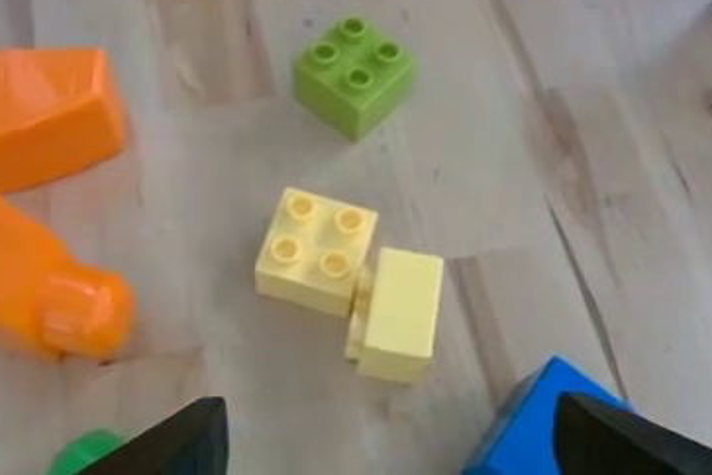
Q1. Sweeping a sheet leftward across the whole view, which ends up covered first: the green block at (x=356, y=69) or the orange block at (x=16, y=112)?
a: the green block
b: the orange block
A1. a

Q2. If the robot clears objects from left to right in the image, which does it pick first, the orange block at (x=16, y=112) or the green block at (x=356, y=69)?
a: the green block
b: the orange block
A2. b

